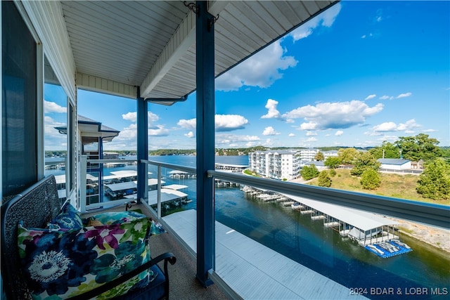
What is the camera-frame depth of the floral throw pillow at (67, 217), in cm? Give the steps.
Edges: (46, 226), (83, 225)
True size parallel to the image plane ≈ 28.2 cm
Apparent size = √((83 - 46)² + (226 - 225)²) = 37 px
Focal length ≈ 170 px
Distance = focal length × true size / apparent size = 170 × 28.2 / 37 = 129.6 cm
